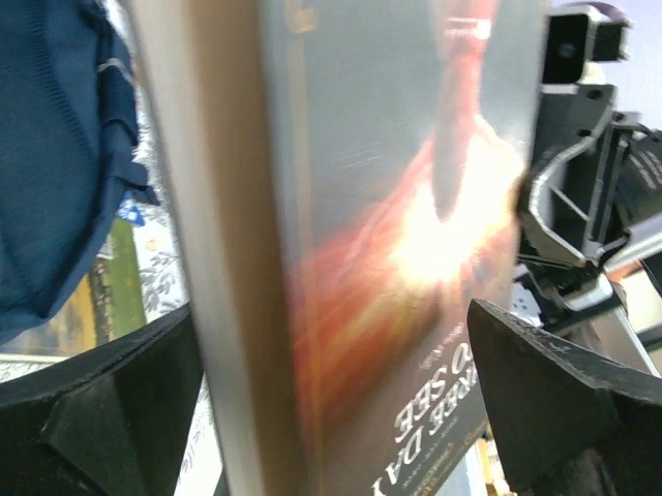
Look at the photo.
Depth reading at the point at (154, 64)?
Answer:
0.066 m
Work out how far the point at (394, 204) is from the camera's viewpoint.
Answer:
0.107 m
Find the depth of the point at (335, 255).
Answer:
0.094 m
